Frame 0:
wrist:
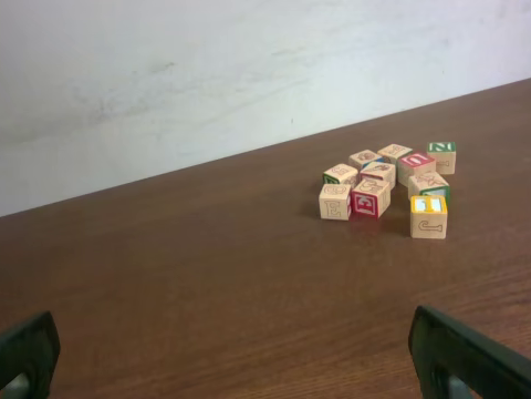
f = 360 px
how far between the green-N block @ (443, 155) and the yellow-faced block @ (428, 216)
126 mm.
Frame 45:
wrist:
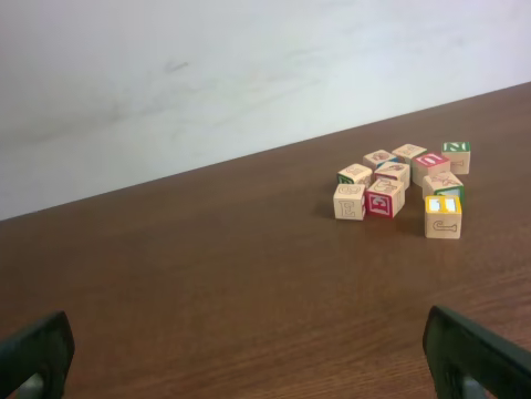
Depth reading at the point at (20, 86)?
520 mm.
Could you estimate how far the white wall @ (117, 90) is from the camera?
543 mm.
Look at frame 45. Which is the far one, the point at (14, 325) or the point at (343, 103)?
The point at (343, 103).
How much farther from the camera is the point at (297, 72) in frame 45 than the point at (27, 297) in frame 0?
182 mm.
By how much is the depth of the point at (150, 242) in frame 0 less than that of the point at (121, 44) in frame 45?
72 mm.
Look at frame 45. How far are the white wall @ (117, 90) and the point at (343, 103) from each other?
364 mm.
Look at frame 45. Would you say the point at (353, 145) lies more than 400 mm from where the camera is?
Yes.
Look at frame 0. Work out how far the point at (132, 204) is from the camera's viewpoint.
539 mm.
